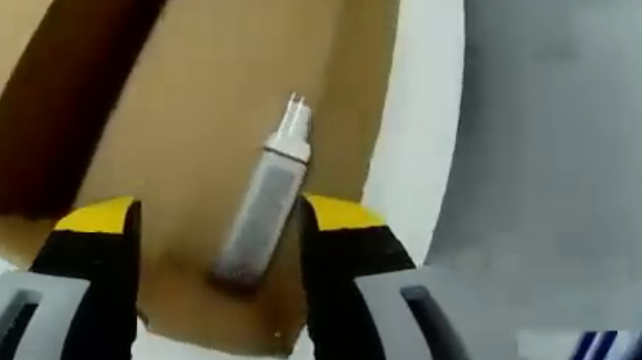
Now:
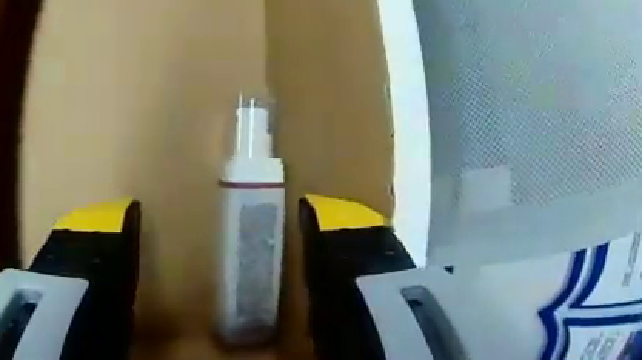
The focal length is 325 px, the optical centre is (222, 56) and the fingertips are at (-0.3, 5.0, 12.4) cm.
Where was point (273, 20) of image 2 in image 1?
[335, 51]
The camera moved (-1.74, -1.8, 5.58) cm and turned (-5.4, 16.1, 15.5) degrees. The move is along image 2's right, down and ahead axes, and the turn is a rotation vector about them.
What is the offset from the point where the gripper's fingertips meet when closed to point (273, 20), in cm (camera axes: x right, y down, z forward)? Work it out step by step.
Match in image 1: (335, 51)
Lens distortion: too large to triangulate
Depth ≈ 17.9 cm
Right of the camera = (x - centre x) * depth / focal length = (273 - 222) * 17.9 / 325 = 2.8 cm
Down from the camera = (y - centre y) * depth / focal length = (20 - 56) * 17.9 / 325 = -2.0 cm
From the fingertips = (right, down, depth) - fingertips = (2.8, -2.0, 17.9) - (-0.3, 5.0, 12.4) = (3.1, -7.0, 5.5) cm
Between the fingers? no
